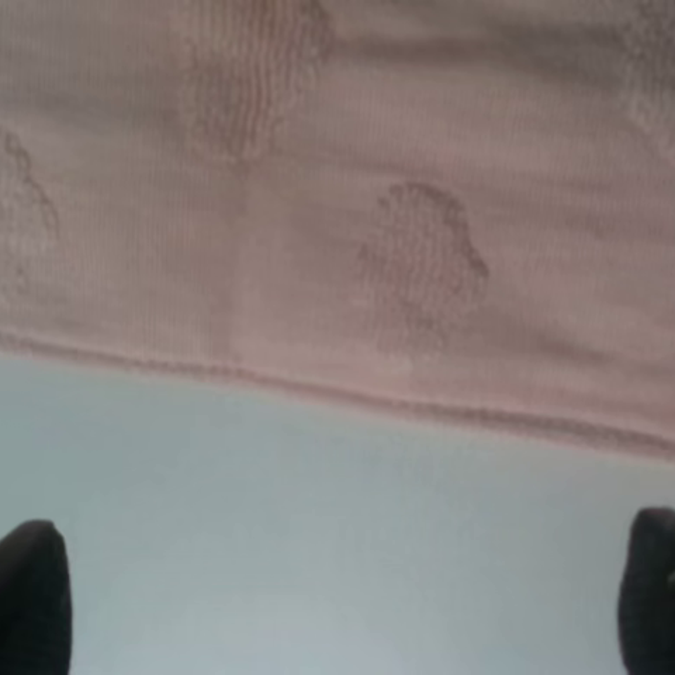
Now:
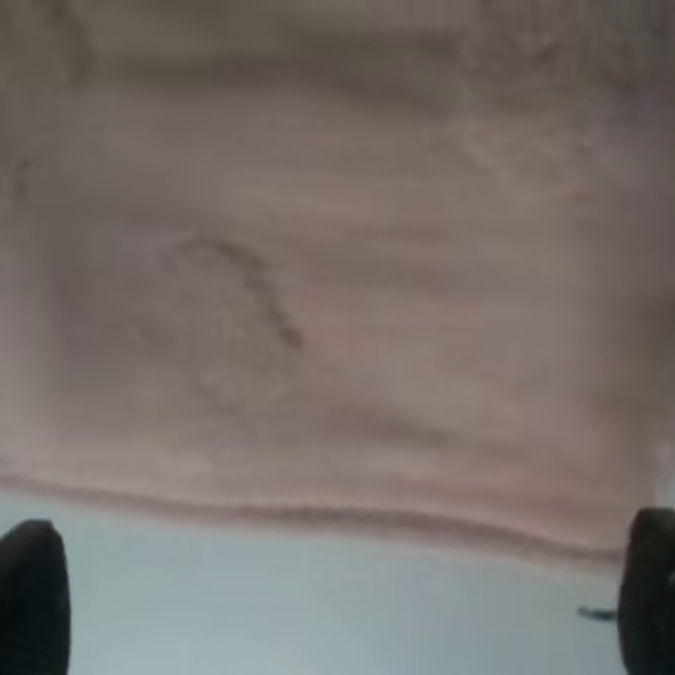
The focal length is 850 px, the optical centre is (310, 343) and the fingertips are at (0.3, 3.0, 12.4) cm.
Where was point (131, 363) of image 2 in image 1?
[347, 281]
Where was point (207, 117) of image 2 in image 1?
[422, 87]
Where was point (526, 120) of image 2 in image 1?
out of view
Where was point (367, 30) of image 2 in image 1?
[553, 22]
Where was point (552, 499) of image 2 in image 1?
out of view
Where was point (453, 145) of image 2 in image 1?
[619, 114]
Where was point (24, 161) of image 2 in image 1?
[278, 117]
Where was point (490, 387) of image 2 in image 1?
[642, 317]
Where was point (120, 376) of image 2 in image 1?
[337, 291]
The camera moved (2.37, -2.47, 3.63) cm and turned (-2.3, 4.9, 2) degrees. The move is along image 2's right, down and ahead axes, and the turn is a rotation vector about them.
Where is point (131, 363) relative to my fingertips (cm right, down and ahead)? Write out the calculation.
Same point in image 1: (347, 281)
Lens distortion: small
Without the rotation = (347, 281) rotated by (2.3, -4.9, -2) degrees = (271, 247)
Shift in x = 271 - 131 = 140 px
Pixels from centre = 271 - 310 = -39 px
Depth = (focal length × move right - pixels from centre × move ahead) / shift = (850 × 2.37 - (-39) × 3.63) / 140 = (2014.5 - (-141.57)) / 140 = 2156.07 / 140 = 15.4 cm
Right of the camera = (x - centre x) × depth / focal length = (131 - 310) × 15.4 / 850 = -3.2 cm
Down from the camera = (y - centre y) × depth / focal length = (363 - 343) × 15.4 / 850 = 0.4 cm
From the fingertips = (right, down, depth) - fingertips = (-3.2, 0.4, 15.4) - (0.3, 3.0, 12.4) = (-3.5, -2.6, 3.0) cm
Is that point where the fingertips would close? no
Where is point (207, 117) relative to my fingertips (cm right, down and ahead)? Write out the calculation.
Same point in image 1: (422, 87)
Lens distortion: small
Without the rotation = (422, 87) rotated by (2.3, -4.9, -2) degrees = (340, 49)
Shift in x = 340 - 207 = 133 px
Pixels from centre = 340 - 310 = 30 px
Depth = (focal length × move right - pixels from centre × move ahead) / shift = (850 × 2.37 - 30 × 3.63) / 133 = (2014.5 - 108.9) / 133 = 1905.6 / 133 = 14.3 cm
Right of the camera = (x - centre x) × depth / focal length = (207 - 310) × 14.3 / 850 = -1.7 cm
Down from the camera = (y - centre y) × depth / focal length = (117 - 343) × 14.3 / 850 = -3.8 cm
From the fingertips = (right, down, depth) - fingertips = (-1.7, -3.8, 14.3) - (0.3, 3.0, 12.4) = (-2.0, -6.8, 1.9) cm
Is that point where the fingertips would close? no
